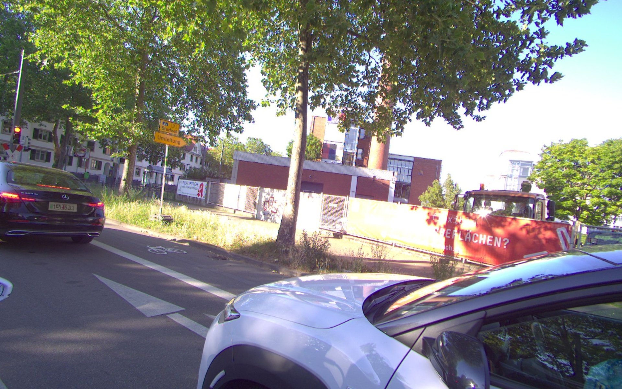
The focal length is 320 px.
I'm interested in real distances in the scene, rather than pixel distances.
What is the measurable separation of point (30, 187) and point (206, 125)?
1619cm

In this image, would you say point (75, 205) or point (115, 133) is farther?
point (115, 133)

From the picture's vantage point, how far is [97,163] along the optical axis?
56.6 metres

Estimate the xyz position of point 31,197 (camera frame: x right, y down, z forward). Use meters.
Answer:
(-4.65, -0.09, 5.30)

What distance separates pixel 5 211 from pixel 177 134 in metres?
6.57

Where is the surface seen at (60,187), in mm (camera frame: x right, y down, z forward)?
(-4695, -279, 5961)

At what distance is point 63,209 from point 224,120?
15711mm

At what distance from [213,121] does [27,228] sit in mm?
15449

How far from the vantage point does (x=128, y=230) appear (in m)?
9.70

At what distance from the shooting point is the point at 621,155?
2267 centimetres

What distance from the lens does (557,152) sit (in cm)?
2497

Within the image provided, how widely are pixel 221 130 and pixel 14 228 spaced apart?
663 inches

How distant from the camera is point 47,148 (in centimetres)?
4836

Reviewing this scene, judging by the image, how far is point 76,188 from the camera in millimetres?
6315

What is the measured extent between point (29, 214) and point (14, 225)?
0.83 feet

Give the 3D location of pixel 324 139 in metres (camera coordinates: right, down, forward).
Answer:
(2.12, -10.42, 54.39)

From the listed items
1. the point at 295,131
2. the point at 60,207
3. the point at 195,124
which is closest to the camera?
the point at 60,207

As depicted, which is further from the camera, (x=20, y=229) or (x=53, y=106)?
(x=53, y=106)

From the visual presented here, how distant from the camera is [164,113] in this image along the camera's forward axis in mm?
50276

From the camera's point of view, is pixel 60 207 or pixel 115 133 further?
pixel 115 133

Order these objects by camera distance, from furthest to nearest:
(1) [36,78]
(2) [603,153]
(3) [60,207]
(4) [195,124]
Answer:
(1) [36,78], (2) [603,153], (4) [195,124], (3) [60,207]

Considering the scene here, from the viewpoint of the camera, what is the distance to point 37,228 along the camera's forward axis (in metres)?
5.27

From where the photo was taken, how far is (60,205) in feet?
18.4
